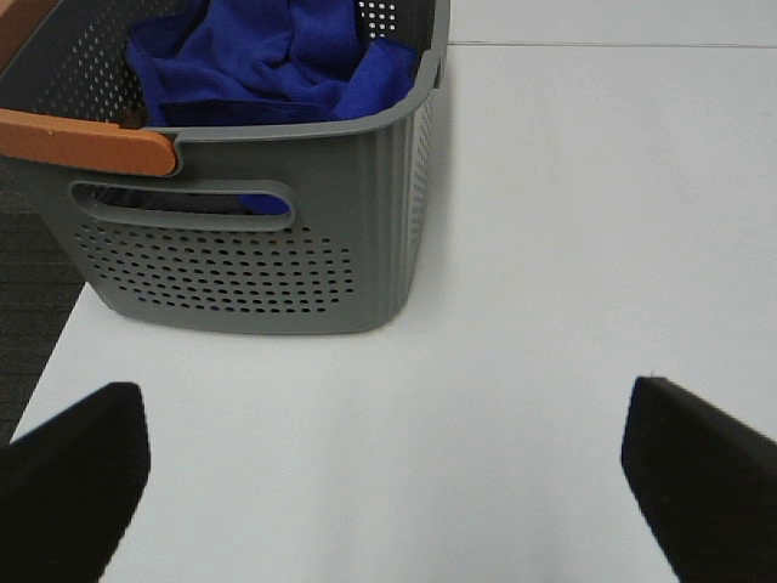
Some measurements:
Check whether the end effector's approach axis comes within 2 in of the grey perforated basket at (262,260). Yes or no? No.
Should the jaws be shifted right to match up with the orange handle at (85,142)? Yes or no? No.
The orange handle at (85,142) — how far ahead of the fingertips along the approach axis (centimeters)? 18.6 cm.
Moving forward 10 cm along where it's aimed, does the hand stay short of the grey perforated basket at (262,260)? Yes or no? Yes.
